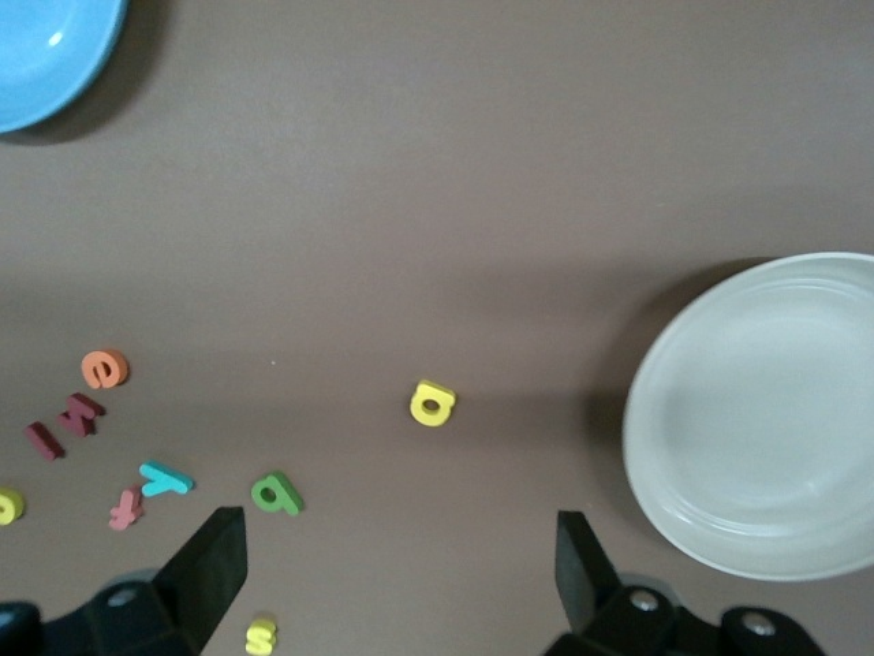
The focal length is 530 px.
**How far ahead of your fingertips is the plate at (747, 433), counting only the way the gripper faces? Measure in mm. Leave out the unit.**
151

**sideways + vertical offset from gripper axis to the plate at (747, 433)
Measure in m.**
right: 0.199, then down: 0.021

